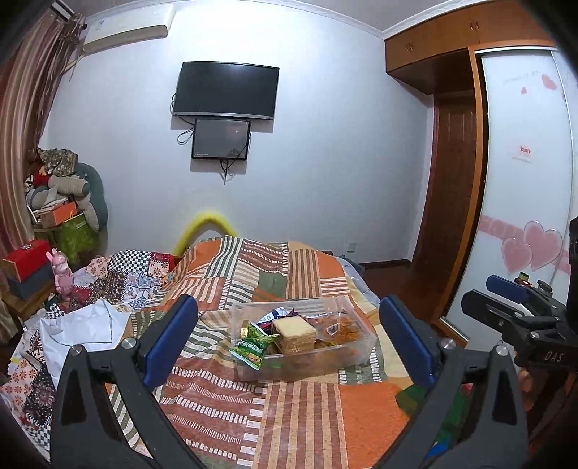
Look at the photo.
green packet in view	Yes
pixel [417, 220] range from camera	2.3 m
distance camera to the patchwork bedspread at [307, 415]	0.3 m
